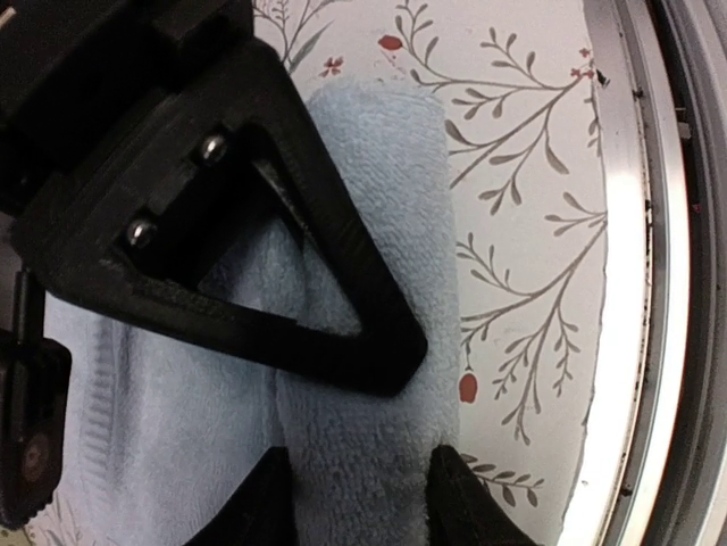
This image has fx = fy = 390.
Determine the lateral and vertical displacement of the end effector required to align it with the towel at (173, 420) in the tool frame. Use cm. left: 7.1, down: 2.0
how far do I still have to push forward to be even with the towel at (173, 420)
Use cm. 2.8
